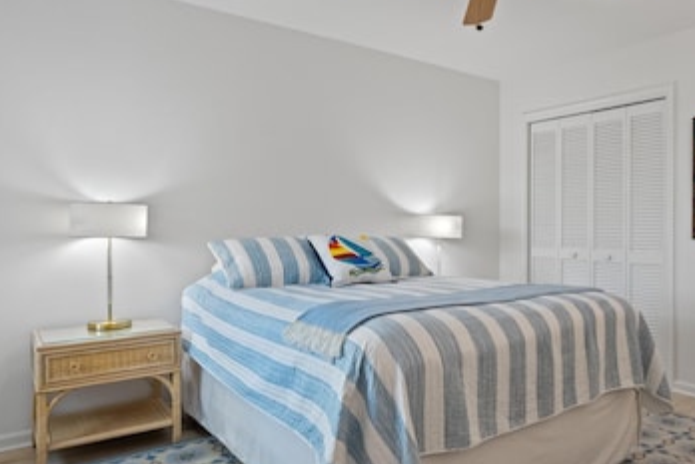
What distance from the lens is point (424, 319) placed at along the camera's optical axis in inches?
78.4

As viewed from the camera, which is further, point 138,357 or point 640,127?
point 640,127

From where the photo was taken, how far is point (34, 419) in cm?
285

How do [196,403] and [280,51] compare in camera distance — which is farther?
[280,51]

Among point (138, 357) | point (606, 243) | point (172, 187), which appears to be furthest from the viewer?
point (606, 243)

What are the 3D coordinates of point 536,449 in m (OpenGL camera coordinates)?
(0.77, -0.87, -2.13)

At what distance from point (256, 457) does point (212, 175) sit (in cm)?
187

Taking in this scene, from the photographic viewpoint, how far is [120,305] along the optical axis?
11.1 feet

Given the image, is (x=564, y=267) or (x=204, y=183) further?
(x=564, y=267)

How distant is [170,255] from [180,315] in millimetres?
379

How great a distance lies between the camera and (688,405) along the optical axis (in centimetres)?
339

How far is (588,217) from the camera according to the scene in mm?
4285

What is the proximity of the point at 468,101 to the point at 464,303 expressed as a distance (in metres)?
3.13

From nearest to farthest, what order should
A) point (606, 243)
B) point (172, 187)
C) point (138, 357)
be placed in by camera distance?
1. point (138, 357)
2. point (172, 187)
3. point (606, 243)

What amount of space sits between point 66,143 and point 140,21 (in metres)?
0.85

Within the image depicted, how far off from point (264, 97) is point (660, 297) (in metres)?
3.17

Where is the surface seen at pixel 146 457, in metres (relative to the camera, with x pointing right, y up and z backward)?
(-1.00, -1.14, -2.89)

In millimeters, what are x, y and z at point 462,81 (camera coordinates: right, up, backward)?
(1069, 1373, -4902)

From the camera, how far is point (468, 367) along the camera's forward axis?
6.33ft

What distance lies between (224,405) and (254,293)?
576mm

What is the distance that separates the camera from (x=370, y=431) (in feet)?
5.73

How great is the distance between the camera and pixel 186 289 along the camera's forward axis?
11.3ft

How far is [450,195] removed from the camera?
15.9ft
